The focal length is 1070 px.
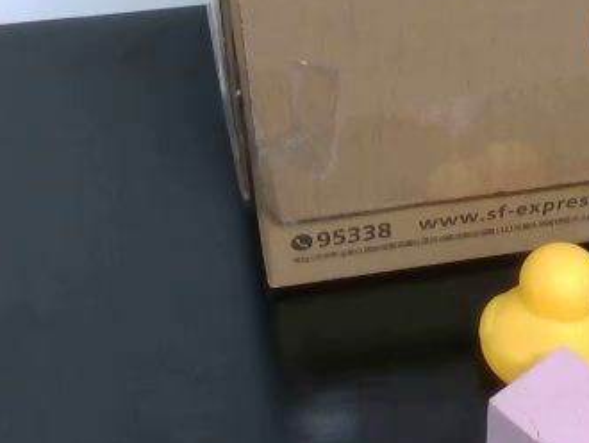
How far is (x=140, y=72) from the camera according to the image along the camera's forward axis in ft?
1.910

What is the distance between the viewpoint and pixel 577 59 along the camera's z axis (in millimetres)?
379

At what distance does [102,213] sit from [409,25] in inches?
7.74

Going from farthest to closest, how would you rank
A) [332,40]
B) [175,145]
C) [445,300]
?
[175,145], [445,300], [332,40]

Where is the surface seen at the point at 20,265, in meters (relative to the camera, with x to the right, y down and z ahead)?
(-0.120, 0.019, 0.475)

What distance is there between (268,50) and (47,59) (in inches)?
10.82

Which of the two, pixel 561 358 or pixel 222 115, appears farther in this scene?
pixel 222 115

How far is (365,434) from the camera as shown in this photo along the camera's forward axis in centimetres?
39.2

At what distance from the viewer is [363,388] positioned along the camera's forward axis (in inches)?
16.05

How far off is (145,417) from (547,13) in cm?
20.6

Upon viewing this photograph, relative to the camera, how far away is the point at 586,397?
1.186 feet

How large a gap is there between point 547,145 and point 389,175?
0.199ft

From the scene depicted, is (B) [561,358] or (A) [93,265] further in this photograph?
(A) [93,265]

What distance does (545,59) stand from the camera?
37.7 centimetres

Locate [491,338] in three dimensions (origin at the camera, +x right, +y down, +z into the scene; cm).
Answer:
(7.6, 4.5, 41.4)

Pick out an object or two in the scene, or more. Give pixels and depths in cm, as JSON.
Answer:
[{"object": "pink cube", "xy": [568, 434], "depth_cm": 34.9}]

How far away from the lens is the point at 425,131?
0.392 m

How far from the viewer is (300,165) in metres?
0.395
